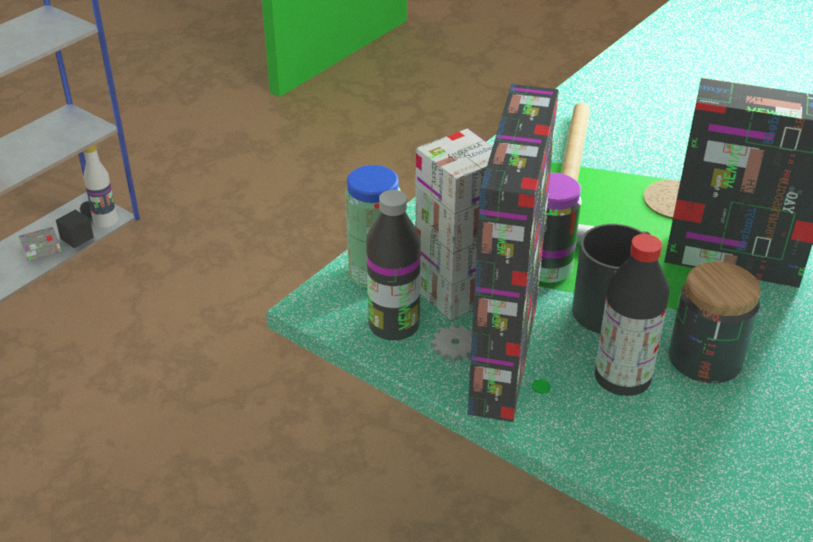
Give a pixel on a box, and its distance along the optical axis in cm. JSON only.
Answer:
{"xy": [450, 218], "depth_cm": 119.0}

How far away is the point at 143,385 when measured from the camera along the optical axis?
2.316m

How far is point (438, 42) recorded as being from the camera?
11.541 ft

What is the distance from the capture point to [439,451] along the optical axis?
2.175m

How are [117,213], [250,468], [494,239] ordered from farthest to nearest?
1. [117,213]
2. [250,468]
3. [494,239]

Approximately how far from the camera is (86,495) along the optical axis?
6.849ft

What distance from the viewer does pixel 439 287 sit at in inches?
50.02

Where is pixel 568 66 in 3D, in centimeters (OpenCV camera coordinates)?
(51.0, -64.3, 339.8)

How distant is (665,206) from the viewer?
1.451m

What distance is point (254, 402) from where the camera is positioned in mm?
2278

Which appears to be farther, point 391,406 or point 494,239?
point 391,406

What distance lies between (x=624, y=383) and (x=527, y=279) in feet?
0.724

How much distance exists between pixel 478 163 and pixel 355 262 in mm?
219

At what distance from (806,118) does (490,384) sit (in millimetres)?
459

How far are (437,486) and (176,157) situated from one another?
1350 millimetres

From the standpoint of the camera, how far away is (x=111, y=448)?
85.83 inches

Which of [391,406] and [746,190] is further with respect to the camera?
[391,406]

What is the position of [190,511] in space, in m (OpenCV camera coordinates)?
(-0.411, 0.458, 2.060)
